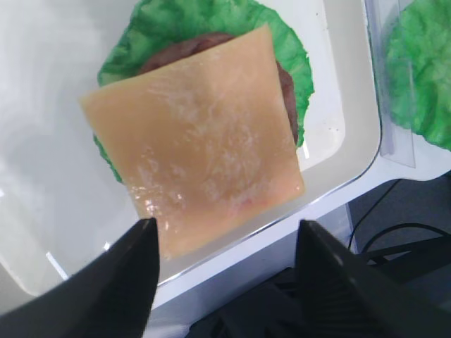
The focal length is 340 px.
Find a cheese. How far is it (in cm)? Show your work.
Position in the image: (193, 132)
Edge pixels: (122, 178), (286, 116)
Size in pixels = √((286 − 122)² + (178 − 116)²) = 175 px
Physical size ≈ 8.1 cm
Depth = focal length × physical size ÷ size in pixels = 340 × 8.1 ÷ 175 = 15.7 cm
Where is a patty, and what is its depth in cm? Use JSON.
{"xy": [179, 51], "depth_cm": 14.8}
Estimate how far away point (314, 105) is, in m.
0.231
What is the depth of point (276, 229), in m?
0.252
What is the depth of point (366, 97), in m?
0.224
